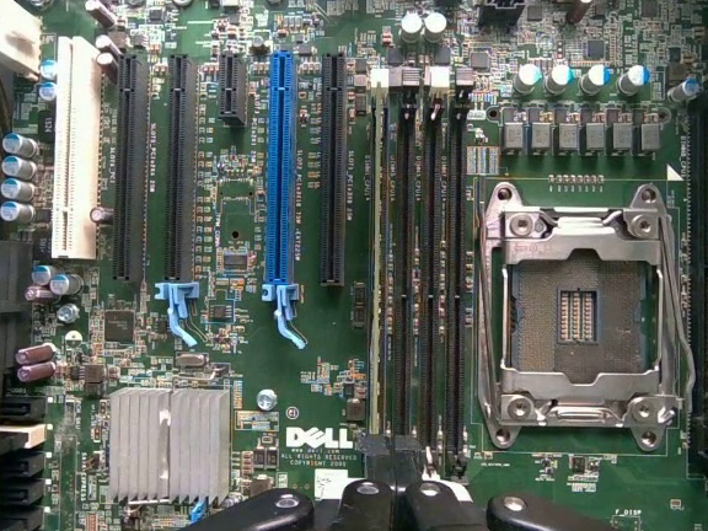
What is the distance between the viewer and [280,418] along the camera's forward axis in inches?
7.62

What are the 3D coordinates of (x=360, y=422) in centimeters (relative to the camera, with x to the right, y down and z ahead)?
(0.3, 6.2, 19.2)

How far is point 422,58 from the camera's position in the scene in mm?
194

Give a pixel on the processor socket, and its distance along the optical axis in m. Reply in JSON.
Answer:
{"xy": [577, 317], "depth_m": 0.185}

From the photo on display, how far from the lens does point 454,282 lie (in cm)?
18.9

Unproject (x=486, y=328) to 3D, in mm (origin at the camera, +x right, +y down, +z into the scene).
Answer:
(51, 24, 186)

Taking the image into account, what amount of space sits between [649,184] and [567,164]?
0.033 metres

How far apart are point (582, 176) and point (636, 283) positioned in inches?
1.83

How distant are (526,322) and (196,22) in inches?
7.13

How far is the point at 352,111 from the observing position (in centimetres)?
19.5

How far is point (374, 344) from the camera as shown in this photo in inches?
7.42

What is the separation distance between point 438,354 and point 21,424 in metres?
0.171

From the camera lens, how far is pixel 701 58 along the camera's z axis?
18.7 cm

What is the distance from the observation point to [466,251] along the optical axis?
0.190 metres

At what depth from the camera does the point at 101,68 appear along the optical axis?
0.650 ft
